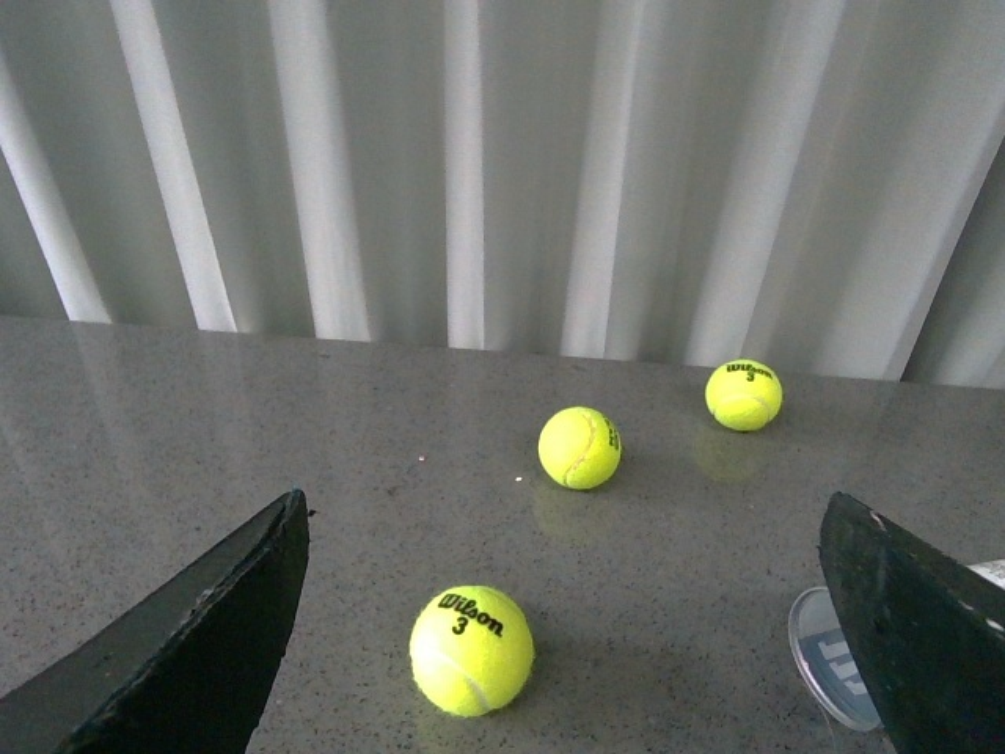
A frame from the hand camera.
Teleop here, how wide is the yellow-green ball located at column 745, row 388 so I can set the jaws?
2.7 inches
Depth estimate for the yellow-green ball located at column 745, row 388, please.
22.9 inches
